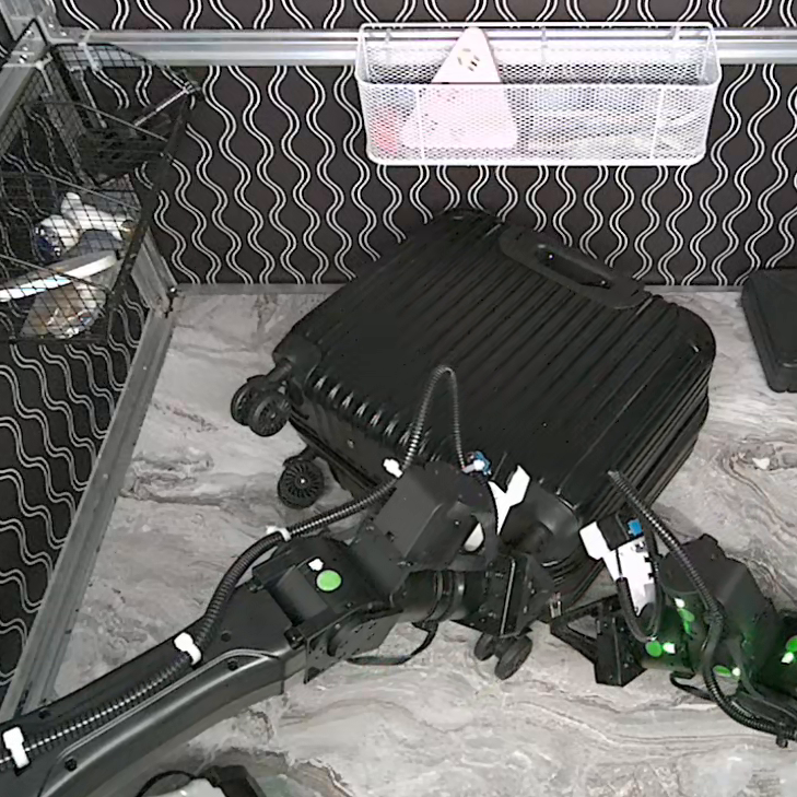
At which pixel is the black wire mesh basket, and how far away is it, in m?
(31, 239), 0.859 m
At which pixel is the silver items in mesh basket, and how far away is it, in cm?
(72, 248), 86.8 cm
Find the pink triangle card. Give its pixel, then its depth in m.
(466, 106), 0.875 m
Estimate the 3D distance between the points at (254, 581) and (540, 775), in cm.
43.3
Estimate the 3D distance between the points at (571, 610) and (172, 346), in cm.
71.9
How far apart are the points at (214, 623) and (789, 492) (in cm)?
73.7
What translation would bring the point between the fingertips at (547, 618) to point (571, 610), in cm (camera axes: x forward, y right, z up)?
-3.0, 2.1, 1.6
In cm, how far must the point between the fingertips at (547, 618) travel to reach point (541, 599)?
8.2
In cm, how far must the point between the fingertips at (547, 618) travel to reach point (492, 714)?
13.5
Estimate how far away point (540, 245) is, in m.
0.985
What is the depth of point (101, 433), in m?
1.106
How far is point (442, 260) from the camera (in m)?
0.969
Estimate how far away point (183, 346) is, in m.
1.164
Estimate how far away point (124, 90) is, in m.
1.016
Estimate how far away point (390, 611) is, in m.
0.562
